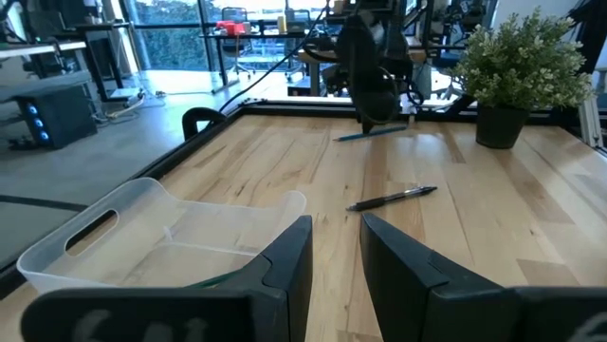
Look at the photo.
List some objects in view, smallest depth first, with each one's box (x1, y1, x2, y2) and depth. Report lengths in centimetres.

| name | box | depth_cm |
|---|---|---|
| clear plastic bin | [17, 179, 306, 294] | 36.6 |
| black pen | [346, 186, 437, 212] | 43.3 |
| potted plant | [454, 7, 593, 148] | 48.2 |
| black computer tower | [15, 86, 97, 148] | 279.3 |
| office chair | [21, 10, 77, 77] | 322.7 |
| office chair | [222, 8, 255, 79] | 431.7 |

